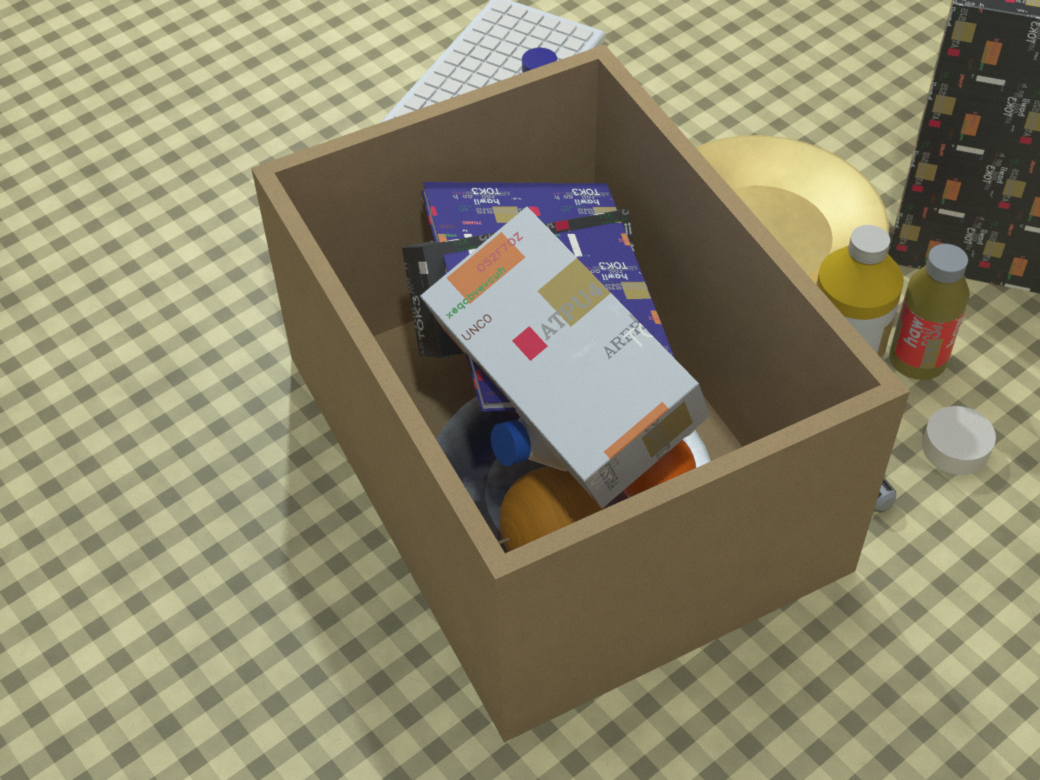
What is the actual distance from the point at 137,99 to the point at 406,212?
0.44m

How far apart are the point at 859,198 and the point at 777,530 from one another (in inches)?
17.94

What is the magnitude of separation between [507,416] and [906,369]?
33.7cm

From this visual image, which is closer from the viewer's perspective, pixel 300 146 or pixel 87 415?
pixel 87 415

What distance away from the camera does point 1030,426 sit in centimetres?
121.6

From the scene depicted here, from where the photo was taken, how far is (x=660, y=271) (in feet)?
4.00

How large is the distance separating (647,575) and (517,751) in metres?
0.18

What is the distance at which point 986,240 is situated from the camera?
1.28 m

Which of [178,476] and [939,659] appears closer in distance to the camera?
[939,659]

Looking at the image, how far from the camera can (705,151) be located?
1.40 m

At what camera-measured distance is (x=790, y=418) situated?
110.4 cm

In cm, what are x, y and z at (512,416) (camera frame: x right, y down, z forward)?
(-0.6, 2.1, 121.0)

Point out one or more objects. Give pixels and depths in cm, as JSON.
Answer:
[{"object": "box", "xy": [568, 356], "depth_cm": 98.1}]

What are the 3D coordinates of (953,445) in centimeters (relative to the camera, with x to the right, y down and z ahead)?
(34.4, 4.4, 118.0)

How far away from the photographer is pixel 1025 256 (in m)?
1.28

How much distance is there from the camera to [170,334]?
1293mm

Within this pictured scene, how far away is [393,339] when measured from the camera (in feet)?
4.21

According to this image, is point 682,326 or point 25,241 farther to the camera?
point 25,241
